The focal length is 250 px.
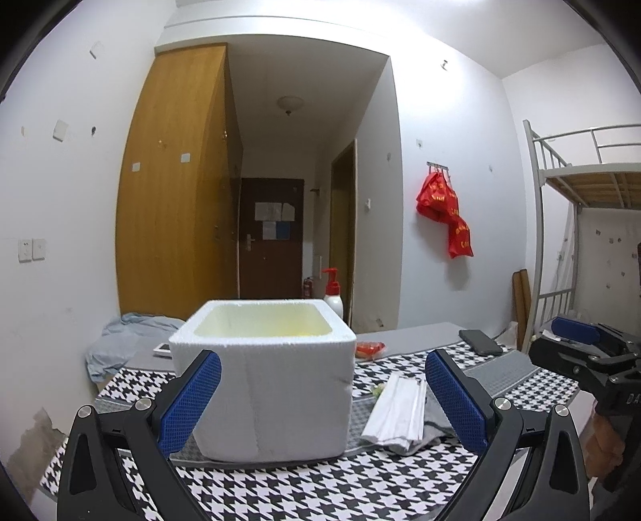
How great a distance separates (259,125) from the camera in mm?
2769

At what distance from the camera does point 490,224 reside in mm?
1680

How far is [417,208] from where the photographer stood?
1.47m

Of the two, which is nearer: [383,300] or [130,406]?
[130,406]

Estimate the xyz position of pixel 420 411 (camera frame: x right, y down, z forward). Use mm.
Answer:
(135, 181, 284)

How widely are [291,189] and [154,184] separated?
2.88 m

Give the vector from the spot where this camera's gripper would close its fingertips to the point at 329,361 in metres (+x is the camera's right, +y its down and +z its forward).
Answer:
(0.007, 0.041, 0.089)

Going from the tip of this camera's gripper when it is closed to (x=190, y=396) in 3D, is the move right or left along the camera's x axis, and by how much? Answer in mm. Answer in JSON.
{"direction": "left", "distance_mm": 51}

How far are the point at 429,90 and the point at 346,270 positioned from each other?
7.065 feet

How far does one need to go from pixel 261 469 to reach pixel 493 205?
2.28 meters

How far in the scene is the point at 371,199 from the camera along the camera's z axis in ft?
6.32

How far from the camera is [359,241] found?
2174 mm

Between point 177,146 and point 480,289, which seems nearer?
point 177,146

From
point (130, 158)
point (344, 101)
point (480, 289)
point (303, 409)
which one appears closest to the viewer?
point (303, 409)

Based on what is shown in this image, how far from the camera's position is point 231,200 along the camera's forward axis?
2809mm

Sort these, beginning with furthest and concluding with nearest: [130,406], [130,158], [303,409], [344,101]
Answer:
[344,101] > [130,158] > [130,406] > [303,409]

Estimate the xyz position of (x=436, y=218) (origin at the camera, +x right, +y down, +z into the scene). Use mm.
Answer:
(756, -400, 1479)

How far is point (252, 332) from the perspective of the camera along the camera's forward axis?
36.4 centimetres

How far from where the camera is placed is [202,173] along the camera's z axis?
133.6cm

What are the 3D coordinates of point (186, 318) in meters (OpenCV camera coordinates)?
(-0.836, 0.243, 1.347)

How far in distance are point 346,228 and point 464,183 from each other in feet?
5.18

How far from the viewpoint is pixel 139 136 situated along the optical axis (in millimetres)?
1079

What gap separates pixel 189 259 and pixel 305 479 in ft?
4.53

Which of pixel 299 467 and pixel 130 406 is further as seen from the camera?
pixel 130 406

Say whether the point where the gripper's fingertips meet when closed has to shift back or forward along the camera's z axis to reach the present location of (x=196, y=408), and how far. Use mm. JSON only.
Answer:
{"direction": "back", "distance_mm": 51}

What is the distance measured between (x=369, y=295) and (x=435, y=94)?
5.907ft

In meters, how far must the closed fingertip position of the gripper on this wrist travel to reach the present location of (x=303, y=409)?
0.13
